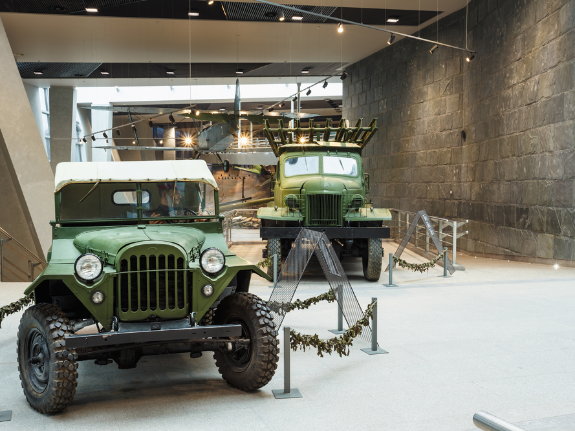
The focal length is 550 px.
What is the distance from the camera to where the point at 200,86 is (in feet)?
86.8

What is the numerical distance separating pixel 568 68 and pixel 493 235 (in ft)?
14.5

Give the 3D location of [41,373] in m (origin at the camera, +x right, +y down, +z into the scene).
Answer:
(-1.77, 1.13, 3.92)

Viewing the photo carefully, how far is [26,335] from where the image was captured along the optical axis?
405 centimetres

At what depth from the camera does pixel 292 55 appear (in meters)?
19.8

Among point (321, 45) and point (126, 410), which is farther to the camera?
point (321, 45)

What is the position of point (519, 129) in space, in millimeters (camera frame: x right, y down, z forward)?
(5116, -1900, 12089)

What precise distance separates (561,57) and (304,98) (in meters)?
18.1

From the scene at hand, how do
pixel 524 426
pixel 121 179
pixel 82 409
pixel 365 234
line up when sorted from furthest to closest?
pixel 365 234 → pixel 121 179 → pixel 82 409 → pixel 524 426

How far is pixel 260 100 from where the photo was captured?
27.5 m

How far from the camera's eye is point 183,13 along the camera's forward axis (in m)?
15.3

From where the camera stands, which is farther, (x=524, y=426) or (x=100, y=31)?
(x=100, y=31)

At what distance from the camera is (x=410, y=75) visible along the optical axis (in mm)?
17268

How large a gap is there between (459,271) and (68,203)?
7.68m

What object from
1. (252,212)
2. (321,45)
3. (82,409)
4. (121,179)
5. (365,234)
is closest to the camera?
(82,409)

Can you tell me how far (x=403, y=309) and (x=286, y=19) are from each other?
11311 millimetres

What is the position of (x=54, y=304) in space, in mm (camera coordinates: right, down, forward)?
(-1774, 673, 4155)

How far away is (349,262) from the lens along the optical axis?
40.1ft

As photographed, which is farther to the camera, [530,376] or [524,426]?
[530,376]

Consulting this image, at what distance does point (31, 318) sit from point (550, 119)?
1031cm

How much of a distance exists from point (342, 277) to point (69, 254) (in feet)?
8.52

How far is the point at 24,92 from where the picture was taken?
465 inches

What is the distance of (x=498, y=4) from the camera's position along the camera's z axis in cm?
1297
